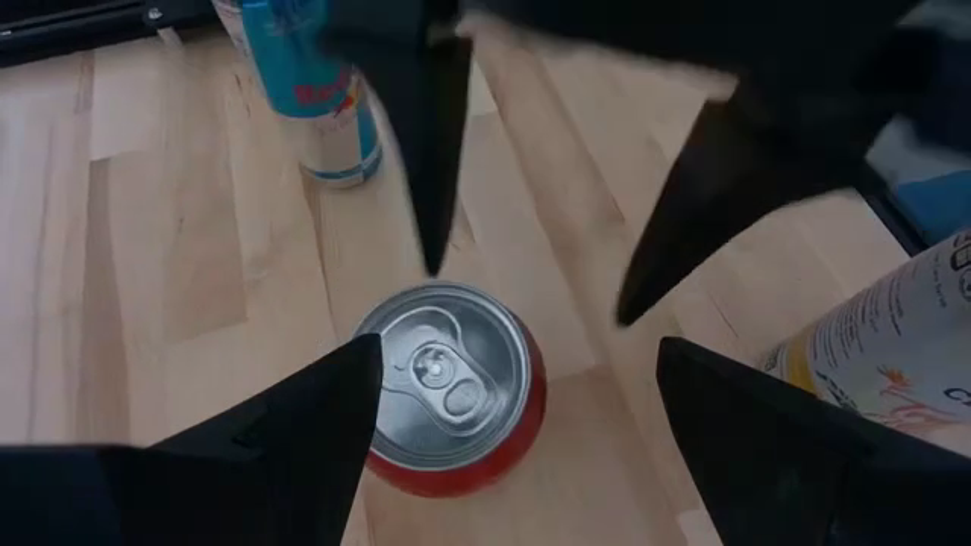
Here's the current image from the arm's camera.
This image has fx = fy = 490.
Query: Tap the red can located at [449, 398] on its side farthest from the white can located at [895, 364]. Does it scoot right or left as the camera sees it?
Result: right
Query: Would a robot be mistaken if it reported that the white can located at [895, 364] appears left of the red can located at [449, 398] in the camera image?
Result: yes
